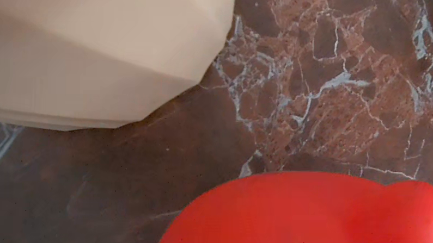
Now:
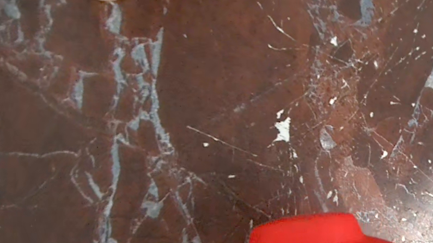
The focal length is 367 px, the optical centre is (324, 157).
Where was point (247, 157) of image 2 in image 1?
out of view
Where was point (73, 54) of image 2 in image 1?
out of view
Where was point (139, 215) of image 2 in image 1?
out of view
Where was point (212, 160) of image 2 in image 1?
out of view
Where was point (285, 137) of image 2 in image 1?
out of view
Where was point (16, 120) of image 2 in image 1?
[431, 162]
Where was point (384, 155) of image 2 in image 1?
out of view
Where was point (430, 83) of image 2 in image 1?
out of view
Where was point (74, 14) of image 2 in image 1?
out of view
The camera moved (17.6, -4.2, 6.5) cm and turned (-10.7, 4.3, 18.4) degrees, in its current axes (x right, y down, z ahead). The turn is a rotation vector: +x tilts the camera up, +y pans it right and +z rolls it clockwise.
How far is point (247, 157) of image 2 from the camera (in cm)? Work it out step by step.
In image 1: out of view, so can't triangulate
Estimated depth ≈ 18.0 cm
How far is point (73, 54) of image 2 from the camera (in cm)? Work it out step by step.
In image 1: out of view, so can't triangulate
Estimated depth ≈ 16.7 cm
